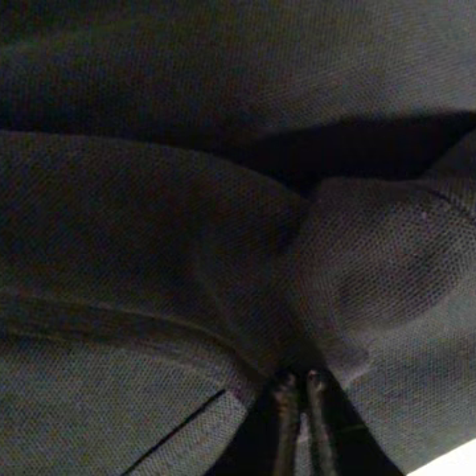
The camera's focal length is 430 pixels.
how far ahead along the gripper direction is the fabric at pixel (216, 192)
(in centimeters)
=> 2.6
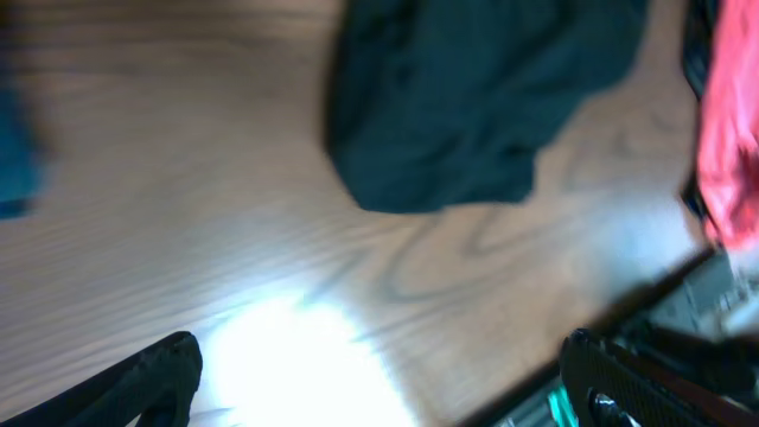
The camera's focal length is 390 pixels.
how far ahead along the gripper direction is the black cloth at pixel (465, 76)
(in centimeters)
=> 29.5
